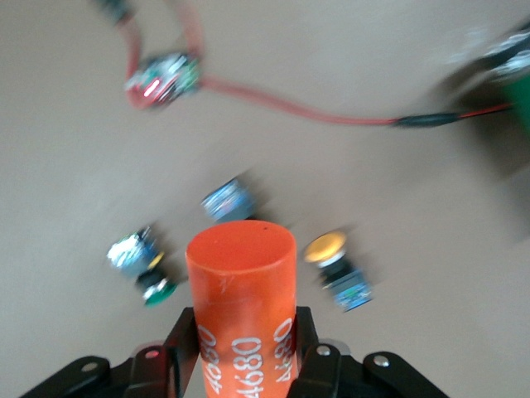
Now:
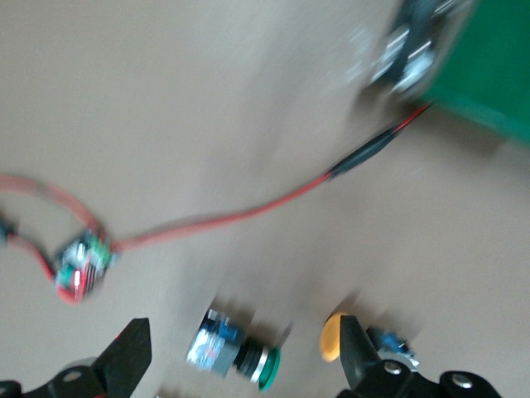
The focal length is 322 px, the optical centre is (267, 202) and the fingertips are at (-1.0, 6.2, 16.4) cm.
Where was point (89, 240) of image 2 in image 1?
[191, 59]
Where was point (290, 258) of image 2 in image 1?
[324, 170]
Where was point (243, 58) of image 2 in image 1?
out of view
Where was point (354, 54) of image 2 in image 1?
[465, 45]
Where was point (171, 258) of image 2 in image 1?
[235, 117]
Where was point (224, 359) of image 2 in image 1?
[232, 218]
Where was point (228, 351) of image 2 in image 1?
[239, 214]
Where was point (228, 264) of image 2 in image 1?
[275, 149]
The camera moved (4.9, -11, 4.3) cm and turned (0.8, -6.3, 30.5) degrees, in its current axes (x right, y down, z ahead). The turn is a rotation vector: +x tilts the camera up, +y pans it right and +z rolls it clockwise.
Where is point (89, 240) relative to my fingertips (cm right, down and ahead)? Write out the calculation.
Match in image 1: (191, 59)
Lens distortion: small
With the camera's turn undone = (191, 59) rotated by (-0.8, 6.3, -30.5) degrees = (168, 116)
Parallax in y = 116 - 240 = -124 px
Pixels from centre = 116 - 202 = -86 px
Depth = (focal length × move down - pixels from centre × move ahead) / parallax = (322 × (-11) - (-86) × 4.3) / (-124) = (-3542 - (-369.8)) / (-124) = -3172.2 / (-124) = 25.6 cm
Right of the camera = (x - centre x) × depth / focal length = (89 - 267) × 25.6 / 322 = -14.2 cm
Down from the camera = (y - centre y) × depth / focal length = (240 - 202) × 25.6 / 322 = 3.0 cm
Offset = (right, down, depth) - fingertips = (-14.2, 3.0, 25.6) - (-1.0, 6.2, 16.4) = (-13.2, -3.2, 9.2) cm
Would the fingertips close on that exact spot? no
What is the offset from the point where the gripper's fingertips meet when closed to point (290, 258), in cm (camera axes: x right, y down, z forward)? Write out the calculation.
Match in image 1: (324, 170)
Lens distortion: small
With the camera's turn undone = (324, 170) rotated by (-0.8, 6.3, -30.5) degrees = (336, 139)
Parallax in y = 139 - 258 = -119 px
Pixels from centre = 139 - 202 = -63 px
Depth = (focal length × move down - pixels from centre × move ahead) / parallax = (322 × (-11) - (-63) × 4.3) / (-119) = (-3542 - (-270.9)) / (-119) = -3271.1 / (-119) = 27.5 cm
Right of the camera = (x - centre x) × depth / focal length = (290 - 267) × 27.5 / 322 = 2.0 cm
Down from the camera = (y - centre y) × depth / focal length = (258 - 202) × 27.5 / 322 = 4.8 cm
Offset = (right, down, depth) - fingertips = (2.0, 4.8, 27.5) - (-1.0, 6.2, 16.4) = (3.0, -1.4, 11.1) cm
Would the fingertips close on that exact spot? no
